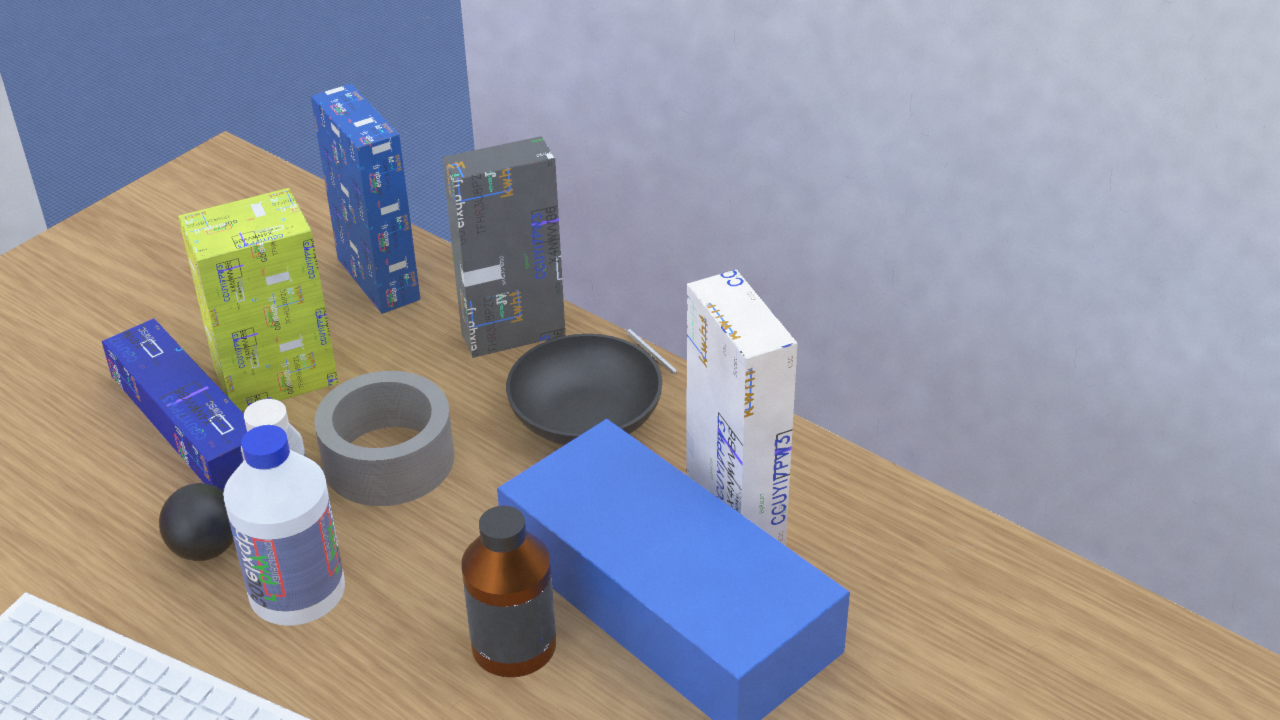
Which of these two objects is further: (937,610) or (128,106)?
(128,106)

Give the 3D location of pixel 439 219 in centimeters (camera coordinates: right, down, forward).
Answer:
(-32.7, -22.9, 271.4)

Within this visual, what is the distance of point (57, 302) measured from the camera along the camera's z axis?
146.7cm

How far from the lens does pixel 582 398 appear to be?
1351 mm

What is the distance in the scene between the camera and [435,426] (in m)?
1.26

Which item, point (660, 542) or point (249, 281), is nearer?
point (660, 542)

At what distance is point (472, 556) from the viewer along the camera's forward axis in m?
1.09

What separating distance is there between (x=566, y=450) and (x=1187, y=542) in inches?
28.40

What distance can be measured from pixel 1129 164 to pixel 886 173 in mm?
259

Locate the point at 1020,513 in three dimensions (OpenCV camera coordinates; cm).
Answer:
(40.0, 16.1, 175.0)

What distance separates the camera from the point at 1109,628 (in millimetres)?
1163

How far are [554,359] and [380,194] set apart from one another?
0.650ft

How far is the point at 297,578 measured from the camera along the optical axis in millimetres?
1149

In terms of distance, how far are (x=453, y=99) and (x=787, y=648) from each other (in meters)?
2.07

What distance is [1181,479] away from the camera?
1.59 m

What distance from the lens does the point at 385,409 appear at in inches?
52.05

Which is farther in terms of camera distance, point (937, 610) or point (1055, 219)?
point (1055, 219)
